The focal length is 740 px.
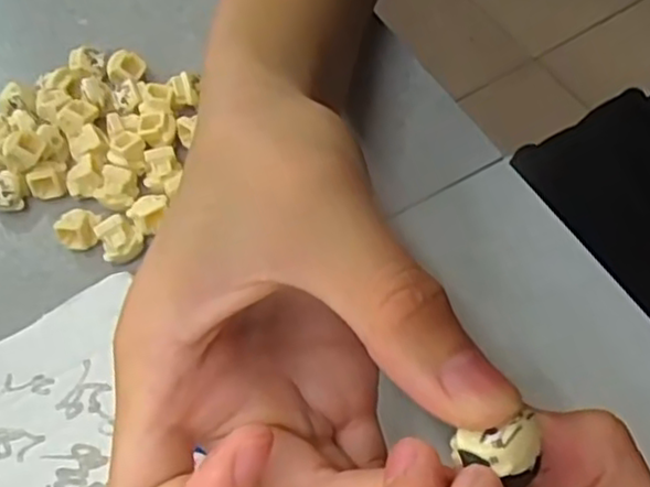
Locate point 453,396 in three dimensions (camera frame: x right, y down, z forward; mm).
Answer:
(23, 27, 132)

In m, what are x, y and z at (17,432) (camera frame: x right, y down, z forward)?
(-0.099, 0.061, 0.233)

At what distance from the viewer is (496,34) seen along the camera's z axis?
4.171 feet

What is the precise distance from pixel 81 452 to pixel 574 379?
0.515 ft

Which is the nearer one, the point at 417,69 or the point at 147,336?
the point at 147,336

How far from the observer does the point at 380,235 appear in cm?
14.7

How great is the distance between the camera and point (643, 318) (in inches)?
9.68

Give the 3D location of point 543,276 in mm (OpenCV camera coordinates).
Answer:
(75, 11, 259)

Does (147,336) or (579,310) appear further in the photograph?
(579,310)

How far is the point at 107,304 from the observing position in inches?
9.89

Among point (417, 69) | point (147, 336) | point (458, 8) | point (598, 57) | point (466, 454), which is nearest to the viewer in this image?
point (466, 454)

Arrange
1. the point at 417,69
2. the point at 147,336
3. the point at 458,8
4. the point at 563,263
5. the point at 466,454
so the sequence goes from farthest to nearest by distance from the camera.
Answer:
the point at 458,8 > the point at 417,69 > the point at 563,263 > the point at 147,336 > the point at 466,454

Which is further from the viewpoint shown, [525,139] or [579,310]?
[525,139]

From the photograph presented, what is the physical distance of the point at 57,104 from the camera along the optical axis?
0.939 ft

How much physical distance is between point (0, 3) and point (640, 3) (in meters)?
1.243

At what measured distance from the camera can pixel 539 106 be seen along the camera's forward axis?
1.349 meters

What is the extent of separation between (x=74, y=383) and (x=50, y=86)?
0.123 meters

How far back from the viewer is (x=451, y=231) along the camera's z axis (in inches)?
10.52

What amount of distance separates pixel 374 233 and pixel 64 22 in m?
0.238

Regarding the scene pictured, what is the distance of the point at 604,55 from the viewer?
4.401 feet

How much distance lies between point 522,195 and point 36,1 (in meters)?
0.233

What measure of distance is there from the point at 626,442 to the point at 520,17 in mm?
1232

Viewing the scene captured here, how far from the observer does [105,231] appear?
0.848ft
